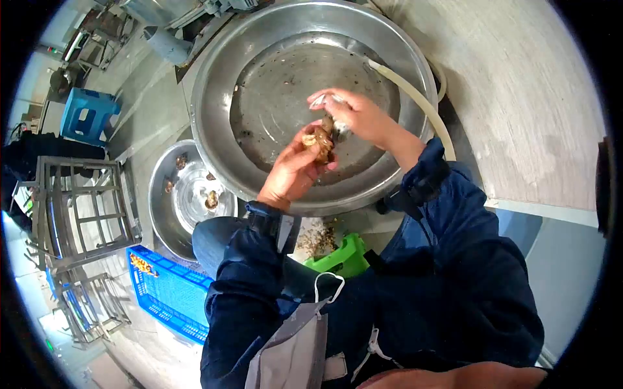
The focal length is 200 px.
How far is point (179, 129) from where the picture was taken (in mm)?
893

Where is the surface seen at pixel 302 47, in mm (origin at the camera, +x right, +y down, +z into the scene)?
(-14, -528, 618)

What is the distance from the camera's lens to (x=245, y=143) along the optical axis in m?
0.656

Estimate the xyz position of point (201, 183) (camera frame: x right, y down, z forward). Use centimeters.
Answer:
(-49.2, -2.1, 84.8)

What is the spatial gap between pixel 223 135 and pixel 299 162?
41.2 cm

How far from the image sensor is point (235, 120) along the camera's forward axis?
2.155ft

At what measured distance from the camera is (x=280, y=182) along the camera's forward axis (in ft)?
1.086

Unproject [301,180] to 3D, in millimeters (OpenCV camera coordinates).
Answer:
(-8, -12, 353)

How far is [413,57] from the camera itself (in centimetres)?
45.9

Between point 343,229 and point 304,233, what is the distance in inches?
6.50

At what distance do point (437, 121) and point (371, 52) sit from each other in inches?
14.78

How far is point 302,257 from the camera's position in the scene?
2.788 ft

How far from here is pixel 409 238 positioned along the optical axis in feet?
1.251

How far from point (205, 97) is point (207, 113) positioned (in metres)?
0.056

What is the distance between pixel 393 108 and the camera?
0.605 metres

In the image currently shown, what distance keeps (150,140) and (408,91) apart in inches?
51.03

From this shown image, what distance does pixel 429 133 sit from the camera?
1.489 feet

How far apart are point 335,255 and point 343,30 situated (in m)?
0.866

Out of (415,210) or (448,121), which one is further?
(448,121)
